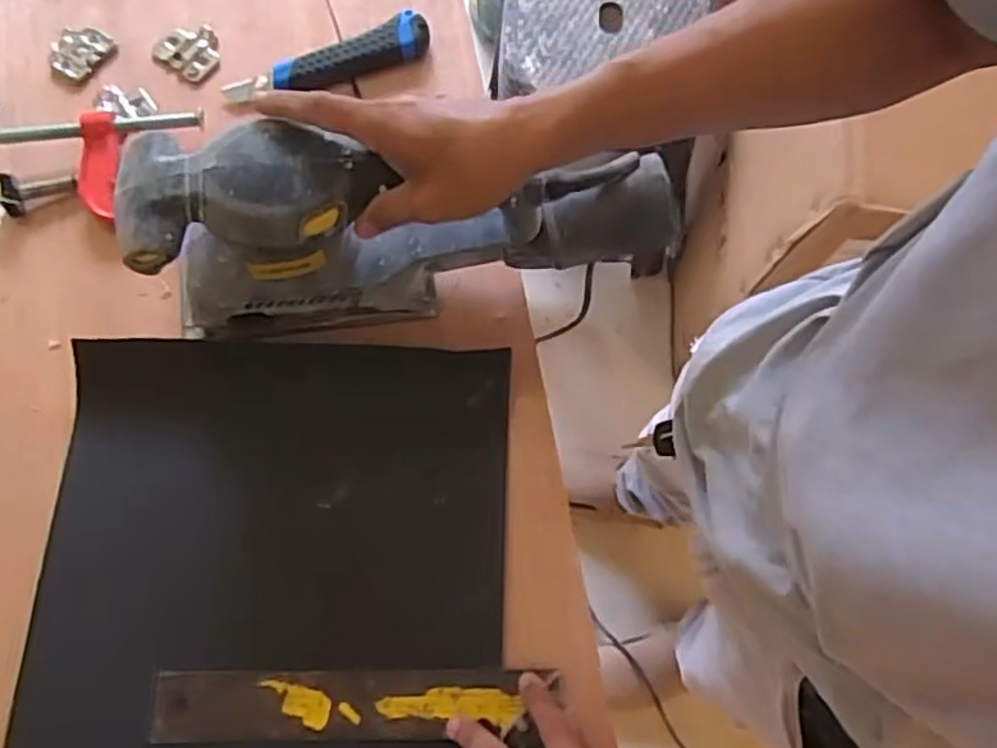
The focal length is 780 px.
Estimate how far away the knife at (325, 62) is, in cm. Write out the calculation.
Opposite edges: (229, 104), (427, 22)
Physical size parallel to the image plane ≈ 17.6 cm
Size in the image = √((427 − 229)² + (104 − 22)²) = 214 px
Distance = focal length × physical size / size in the image = 780 × 17.6 / 214 = 64.1 cm
